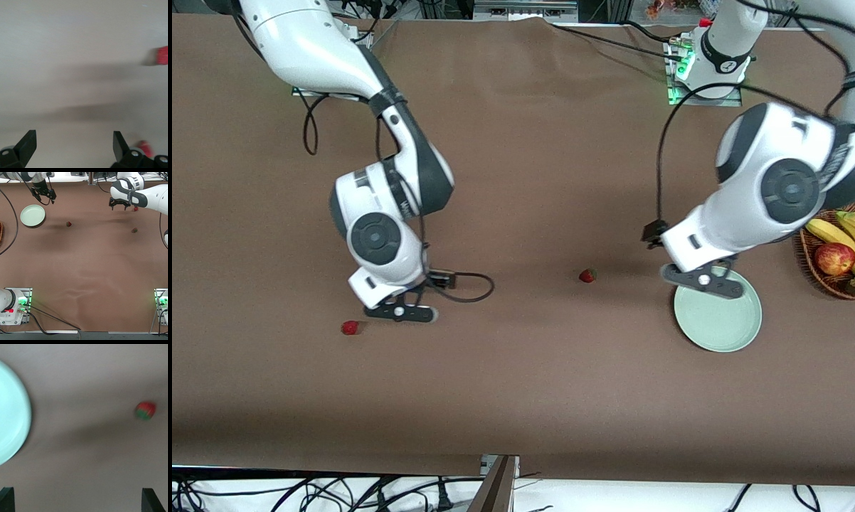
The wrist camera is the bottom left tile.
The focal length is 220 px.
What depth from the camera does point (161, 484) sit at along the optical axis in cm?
42.8

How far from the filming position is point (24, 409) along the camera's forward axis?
35.7cm

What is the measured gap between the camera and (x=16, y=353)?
13.67 inches

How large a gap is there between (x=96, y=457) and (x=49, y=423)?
0.11m

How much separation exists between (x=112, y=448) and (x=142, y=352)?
179 mm

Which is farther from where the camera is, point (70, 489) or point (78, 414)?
point (70, 489)

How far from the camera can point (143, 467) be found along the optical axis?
415 millimetres

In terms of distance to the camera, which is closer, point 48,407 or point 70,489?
point 48,407

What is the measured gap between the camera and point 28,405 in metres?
0.35

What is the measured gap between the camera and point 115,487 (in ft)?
1.39

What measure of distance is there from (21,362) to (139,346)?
0.652 ft

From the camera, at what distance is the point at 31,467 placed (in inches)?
16.00

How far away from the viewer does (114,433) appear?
39.3cm

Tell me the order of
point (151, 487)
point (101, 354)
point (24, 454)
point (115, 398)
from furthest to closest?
point (151, 487), point (24, 454), point (115, 398), point (101, 354)

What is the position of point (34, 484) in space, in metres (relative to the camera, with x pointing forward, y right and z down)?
(0.417, -0.092, 0.105)

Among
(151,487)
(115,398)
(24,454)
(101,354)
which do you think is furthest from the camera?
(151,487)

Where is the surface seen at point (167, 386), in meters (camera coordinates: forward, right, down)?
(0.371, 0.147, -0.074)

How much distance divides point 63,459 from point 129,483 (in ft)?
0.45

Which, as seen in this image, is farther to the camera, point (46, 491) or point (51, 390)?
point (46, 491)

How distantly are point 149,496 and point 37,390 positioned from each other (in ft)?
0.92

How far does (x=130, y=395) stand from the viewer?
37.4 cm

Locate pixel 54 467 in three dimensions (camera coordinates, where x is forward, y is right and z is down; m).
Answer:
(0.408, -0.054, 0.073)

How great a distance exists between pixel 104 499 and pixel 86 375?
242 millimetres
